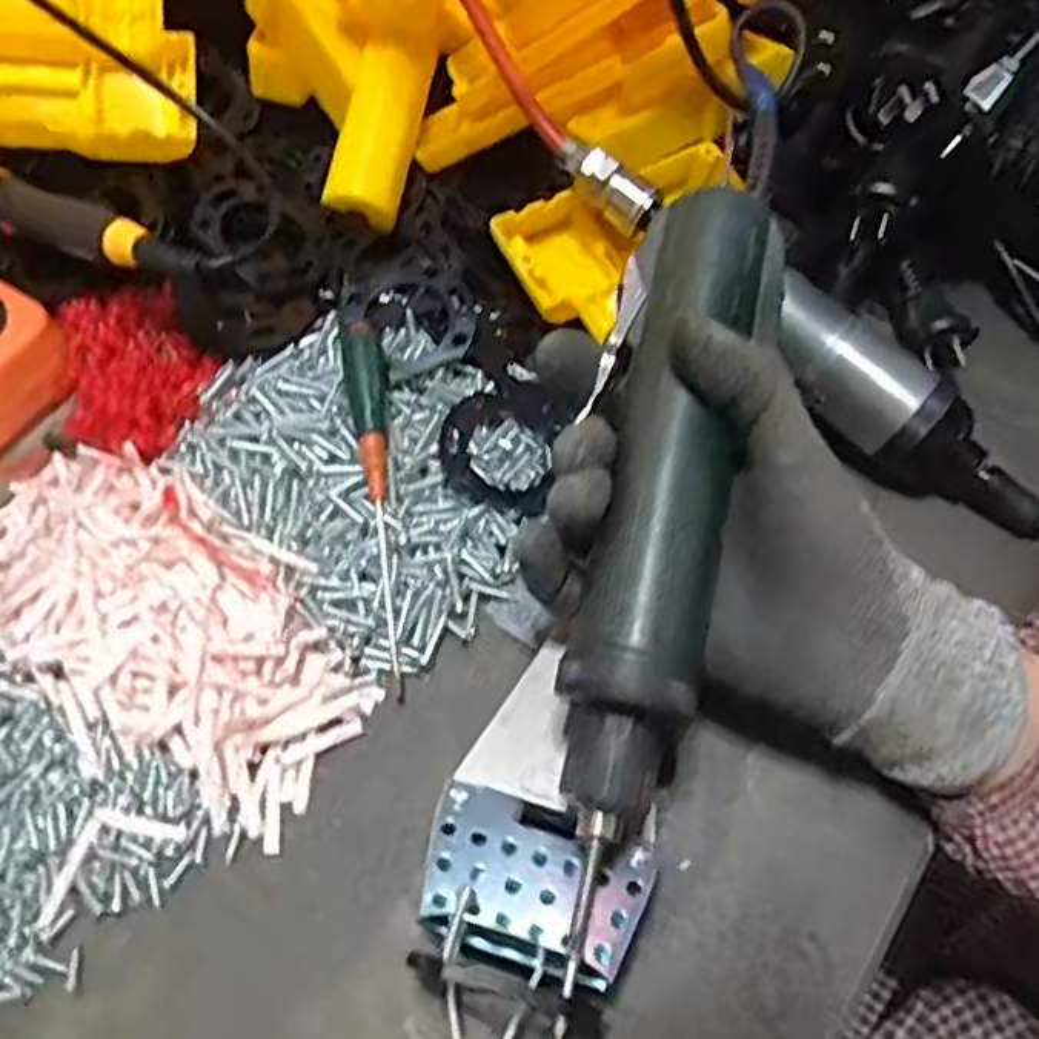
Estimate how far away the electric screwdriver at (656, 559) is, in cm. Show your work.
Opposite edges: (724, 187), (604, 847)
Actual size across the line of sight ≈ 21.3 cm
Apparent size = sqrt((724 - 604)^2 + (847 - 187)^2) = 671 px
Focal length ≈ 920 px
Distance = focal length * actual size / apparent size = 920 * 21.3 / 671 = 29.2 cm
